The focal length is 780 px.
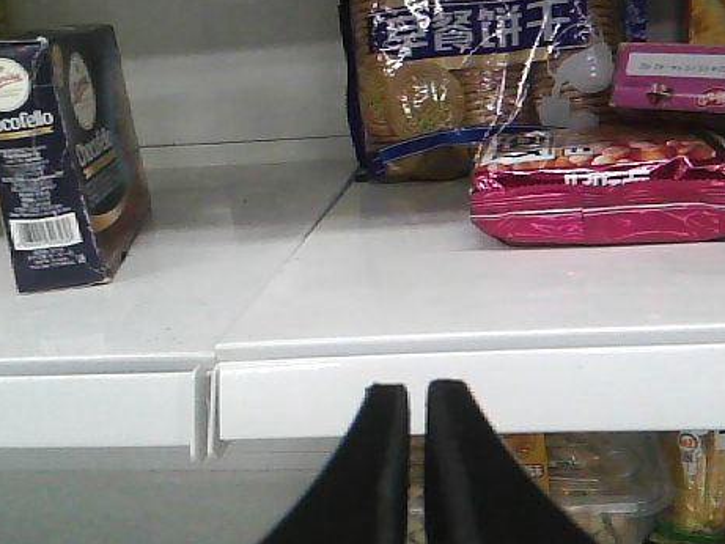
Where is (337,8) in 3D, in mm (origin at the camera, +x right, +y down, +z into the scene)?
(-19, -201, 589)

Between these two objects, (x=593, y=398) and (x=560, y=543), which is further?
(x=593, y=398)

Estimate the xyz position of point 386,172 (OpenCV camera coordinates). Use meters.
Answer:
(0.016, -0.067, 0.522)

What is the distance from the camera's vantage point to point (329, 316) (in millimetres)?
314

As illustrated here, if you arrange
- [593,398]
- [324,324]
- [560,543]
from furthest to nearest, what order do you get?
[324,324] → [593,398] → [560,543]

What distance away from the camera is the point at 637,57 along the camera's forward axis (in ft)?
1.293

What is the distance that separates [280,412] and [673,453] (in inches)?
15.97

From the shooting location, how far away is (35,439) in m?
0.323

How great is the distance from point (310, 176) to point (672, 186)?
0.307 meters

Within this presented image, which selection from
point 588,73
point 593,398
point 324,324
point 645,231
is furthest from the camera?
point 588,73

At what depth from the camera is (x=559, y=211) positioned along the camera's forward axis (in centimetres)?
34.6

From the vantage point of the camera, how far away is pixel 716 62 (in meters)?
0.376

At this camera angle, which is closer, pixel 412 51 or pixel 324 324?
pixel 324 324

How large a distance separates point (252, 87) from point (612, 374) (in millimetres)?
442

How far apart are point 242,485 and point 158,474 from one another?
9.3 cm

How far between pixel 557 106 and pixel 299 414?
0.290 metres

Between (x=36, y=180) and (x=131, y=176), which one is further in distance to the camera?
(x=131, y=176)

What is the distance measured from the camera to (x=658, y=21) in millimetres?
536

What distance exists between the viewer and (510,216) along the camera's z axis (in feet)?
1.152

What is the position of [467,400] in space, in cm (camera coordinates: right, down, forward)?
(1.5, 1.8, 10.9)

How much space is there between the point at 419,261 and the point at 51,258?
0.181 m

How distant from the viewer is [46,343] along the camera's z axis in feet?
1.119

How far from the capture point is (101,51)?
452 millimetres
